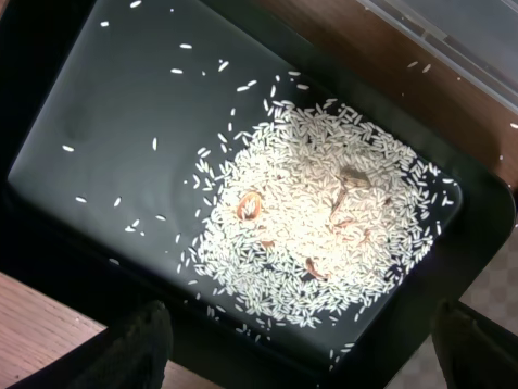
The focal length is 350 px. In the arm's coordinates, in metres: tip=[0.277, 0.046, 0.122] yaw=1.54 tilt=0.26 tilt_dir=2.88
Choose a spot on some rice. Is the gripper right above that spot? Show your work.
Rice: pixel (318, 215)
Where the gripper would land: (284, 207)
Gap right in the image ~ 0.021 m
Gap up in the image ~ -0.004 m
Image right, in the arm's axes = (cos(yaw), sin(yaw)) = (cos(1.54), sin(1.54)) = (0.031, 1.000)
Image up, in the arm's axes = (-sin(yaw), cos(yaw)) = (-1.000, 0.031)
Move = gap right * image right + gap up * image up = 0.021 * (0.031, 1.000) + (-0.004) * (-1.000, 0.031) = (0.005, 0.021) m
Target = tip + move = (0.277, 0.046) + (0.005, 0.021) = (0.282, 0.067) m
Length of the move = sqrt(0.005**2 + 0.021**2) = 0.022 m
Lined up (within 0.02 m)? 0.022 >= 0.02, so no
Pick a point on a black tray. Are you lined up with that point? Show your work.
Black tray: pixel (91, 117)
Where the gripper would land: (284, 207)
Gap right in the image ~ -0.114 m
Gap up in the image ~ 0.054 m
Image right, in the arm's axes = (cos(yaw), sin(yaw)) = (cos(1.54), sin(1.54)) = (0.031, 1.000)
Image up, in the arm's axes = (-sin(yaw), cos(yaw)) = (-1.000, 0.031)
Move = gap right * image right + gap up * image up = -0.114 * (0.031, 1.000) + 0.054 * (-1.000, 0.031) = (-0.058, -0.112) m
Target = tip + move = (0.277, 0.046) + (-0.058, -0.112) = (0.219, -0.066) m
Length of the move = sqrt((-0.058)**2 + (-0.112)**2) = 0.126 m
Lined up (within 0.02 m)? 0.126 >= 0.02, so no
